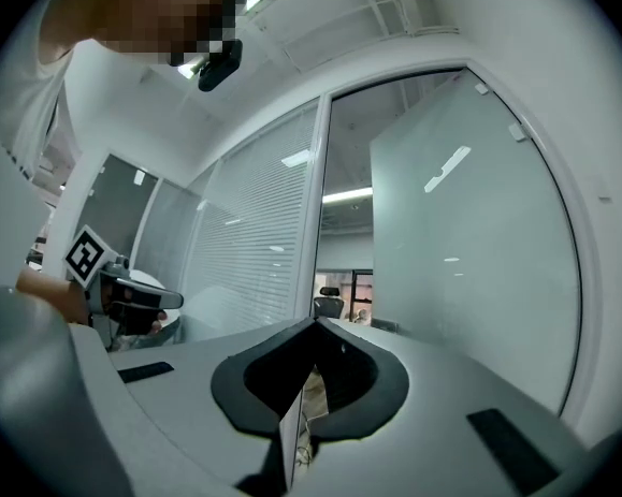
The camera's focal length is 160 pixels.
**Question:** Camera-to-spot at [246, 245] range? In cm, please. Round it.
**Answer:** About 73 centimeters

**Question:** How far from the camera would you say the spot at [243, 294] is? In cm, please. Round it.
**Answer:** About 65 centimeters

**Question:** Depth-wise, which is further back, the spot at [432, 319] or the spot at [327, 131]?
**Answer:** The spot at [327, 131]

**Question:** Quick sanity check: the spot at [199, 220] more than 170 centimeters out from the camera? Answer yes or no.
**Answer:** No

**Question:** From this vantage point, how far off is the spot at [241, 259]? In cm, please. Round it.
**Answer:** About 72 centimeters

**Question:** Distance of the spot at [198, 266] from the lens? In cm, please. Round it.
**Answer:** About 95 centimeters

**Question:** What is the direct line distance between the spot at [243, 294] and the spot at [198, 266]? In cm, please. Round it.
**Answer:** About 55 centimeters

